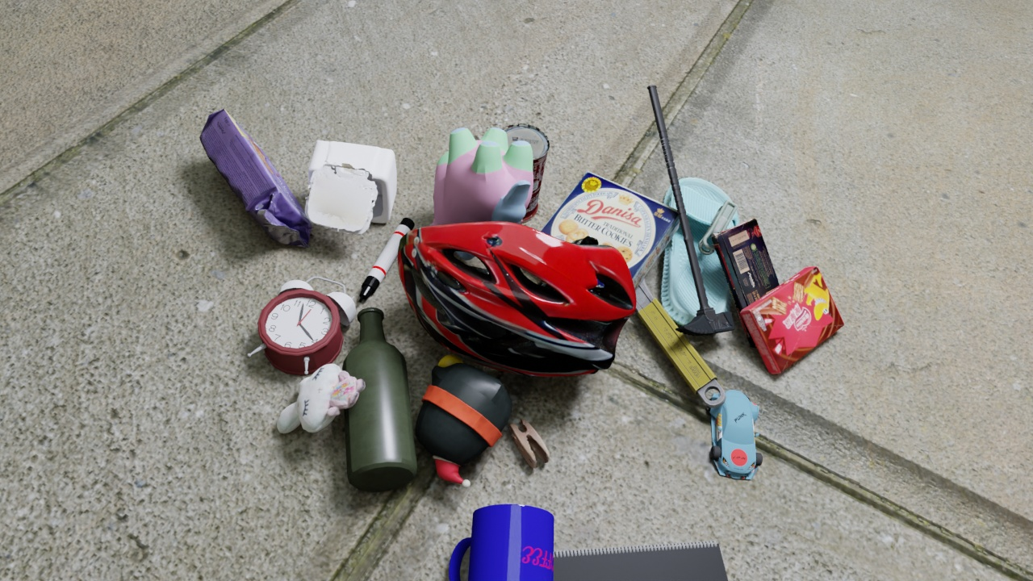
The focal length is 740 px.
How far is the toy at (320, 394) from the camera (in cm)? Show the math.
Edge pixels: (278, 431), (350, 375)
Physical span ≈ 9.7 cm
Span in the image = √((350 - 278)² + (431 - 375)²) = 91 px
Distance = focal length · physical span / span in the image = 740 · 9.7 / 91 = 78.9 cm
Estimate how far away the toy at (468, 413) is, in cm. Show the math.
Edge pixels: (494, 377), (439, 477)
Physical span ≈ 12.2 cm
Span in the image = √((494 - 439)² + (477 - 377)²) = 114 px
Distance = focal length · physical span / span in the image = 740 · 12.2 / 114 = 79.2 cm
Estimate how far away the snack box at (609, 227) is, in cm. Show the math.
Edge pixels: (567, 196), (661, 251)
Physical span ≈ 14.2 cm
Span in the image = √((661 - 567)² + (251 - 196)²) = 109 px
Distance = focal length · physical span / span in the image = 740 · 14.2 / 109 = 96.4 cm
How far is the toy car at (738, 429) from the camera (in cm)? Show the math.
Edge pixels: (734, 389), (736, 479)
Physical span ≈ 10.3 cm
Span in the image = √((736 - 734)² + (479 - 389)²) = 90 px
Distance = focal length · physical span / span in the image = 740 · 10.3 / 90 = 84.7 cm
